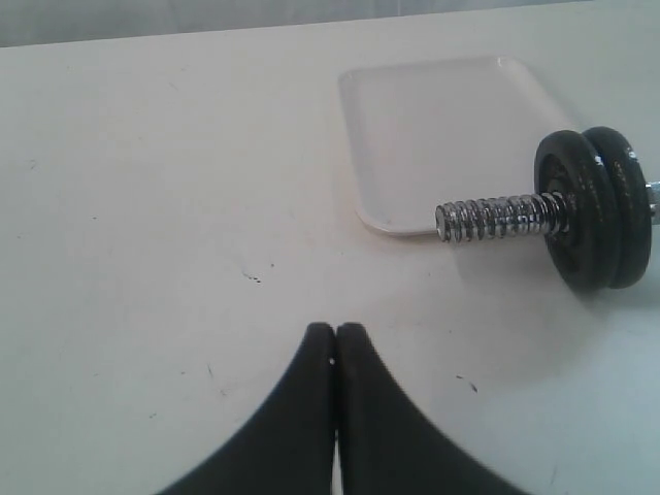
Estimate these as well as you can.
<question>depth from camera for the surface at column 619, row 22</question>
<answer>0.615 m</answer>
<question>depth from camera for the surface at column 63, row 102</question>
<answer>0.518 m</answer>
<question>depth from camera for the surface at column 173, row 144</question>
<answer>0.449 m</answer>
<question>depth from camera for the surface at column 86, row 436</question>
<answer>0.253 m</answer>
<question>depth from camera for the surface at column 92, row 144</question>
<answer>0.454 m</answer>
